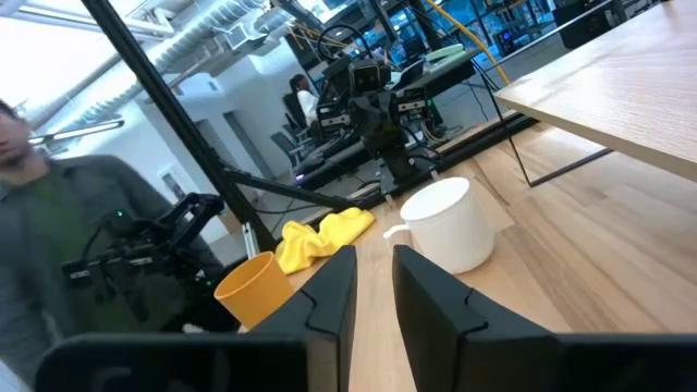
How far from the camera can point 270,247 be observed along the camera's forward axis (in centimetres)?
84.0

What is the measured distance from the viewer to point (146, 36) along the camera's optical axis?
389.3 cm

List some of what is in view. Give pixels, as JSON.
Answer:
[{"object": "person", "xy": [44, 240]}]

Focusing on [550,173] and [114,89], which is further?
[114,89]

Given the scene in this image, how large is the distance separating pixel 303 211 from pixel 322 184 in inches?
12.19

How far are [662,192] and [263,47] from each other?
5080mm

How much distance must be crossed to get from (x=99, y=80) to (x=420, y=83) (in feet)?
14.503

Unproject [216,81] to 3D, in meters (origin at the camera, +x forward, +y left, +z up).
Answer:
(4.751, 1.755, 1.587)

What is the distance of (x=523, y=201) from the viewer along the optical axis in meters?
0.478

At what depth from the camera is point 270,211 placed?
86.7 centimetres

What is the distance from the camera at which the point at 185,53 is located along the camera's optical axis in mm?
4470

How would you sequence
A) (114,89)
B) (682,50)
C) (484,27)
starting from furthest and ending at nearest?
(484,27) → (114,89) → (682,50)

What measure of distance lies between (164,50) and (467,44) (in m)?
4.124

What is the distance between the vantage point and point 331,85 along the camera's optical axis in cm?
63.2

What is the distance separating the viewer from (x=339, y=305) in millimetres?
68

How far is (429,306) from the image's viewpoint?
73 millimetres

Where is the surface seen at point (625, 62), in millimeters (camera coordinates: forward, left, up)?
(291, -233, 113)

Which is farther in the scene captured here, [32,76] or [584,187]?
[32,76]
